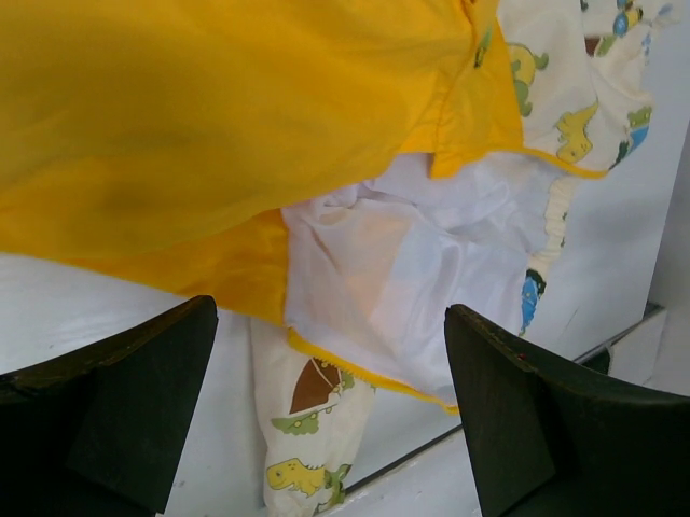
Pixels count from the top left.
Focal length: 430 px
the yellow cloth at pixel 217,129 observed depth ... 8 in.
